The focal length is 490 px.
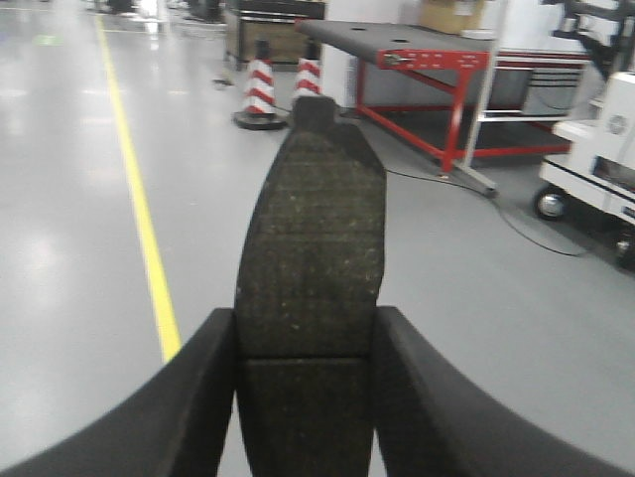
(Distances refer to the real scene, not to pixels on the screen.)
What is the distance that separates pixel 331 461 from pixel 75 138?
339.7 cm

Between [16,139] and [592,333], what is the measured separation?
3.217 metres

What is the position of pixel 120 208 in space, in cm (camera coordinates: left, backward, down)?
(89.5, -236.2, -5.1)

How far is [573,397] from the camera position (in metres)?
1.545

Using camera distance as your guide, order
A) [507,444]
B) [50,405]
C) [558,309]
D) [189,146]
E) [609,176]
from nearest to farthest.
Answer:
[507,444], [50,405], [558,309], [609,176], [189,146]

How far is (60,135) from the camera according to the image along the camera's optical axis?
3161 mm

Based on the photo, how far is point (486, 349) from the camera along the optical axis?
5.617 ft

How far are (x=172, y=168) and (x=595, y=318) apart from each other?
7.371 feet

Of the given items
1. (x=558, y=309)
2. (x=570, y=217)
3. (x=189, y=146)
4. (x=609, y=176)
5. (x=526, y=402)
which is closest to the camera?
(x=526, y=402)

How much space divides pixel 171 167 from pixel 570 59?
2465 mm

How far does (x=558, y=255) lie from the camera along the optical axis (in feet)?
7.801

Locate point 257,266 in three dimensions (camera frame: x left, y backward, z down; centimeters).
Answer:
(1.2, -11.8, 1.2)

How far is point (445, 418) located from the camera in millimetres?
76

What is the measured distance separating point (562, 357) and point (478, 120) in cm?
162.3

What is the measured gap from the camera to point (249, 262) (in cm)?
11.8

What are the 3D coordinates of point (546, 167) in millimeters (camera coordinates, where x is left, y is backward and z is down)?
(-1278, -2621, -274)

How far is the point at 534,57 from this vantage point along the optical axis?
2.888 metres

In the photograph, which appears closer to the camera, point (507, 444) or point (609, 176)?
point (507, 444)

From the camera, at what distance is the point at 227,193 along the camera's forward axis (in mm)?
2638

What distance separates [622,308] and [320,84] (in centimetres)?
326.0

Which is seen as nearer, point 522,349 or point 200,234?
point 522,349

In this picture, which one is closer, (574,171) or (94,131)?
(574,171)

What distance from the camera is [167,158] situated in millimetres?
2990
